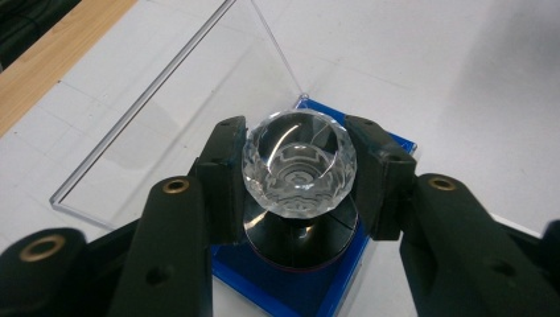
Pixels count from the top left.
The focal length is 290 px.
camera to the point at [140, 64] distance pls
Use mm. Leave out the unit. 262
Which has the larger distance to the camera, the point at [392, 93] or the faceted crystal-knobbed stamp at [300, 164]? point at [392, 93]
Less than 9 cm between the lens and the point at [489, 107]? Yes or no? no
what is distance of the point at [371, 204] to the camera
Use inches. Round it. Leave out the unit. 3
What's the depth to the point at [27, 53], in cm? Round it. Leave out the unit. 32
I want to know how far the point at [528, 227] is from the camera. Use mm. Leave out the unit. 172
